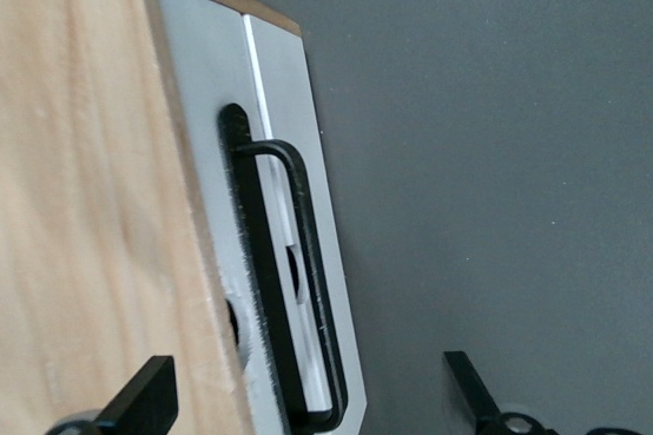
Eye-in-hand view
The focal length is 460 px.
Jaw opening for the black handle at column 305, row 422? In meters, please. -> About 0.035m.
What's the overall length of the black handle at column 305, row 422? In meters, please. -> About 0.167m.
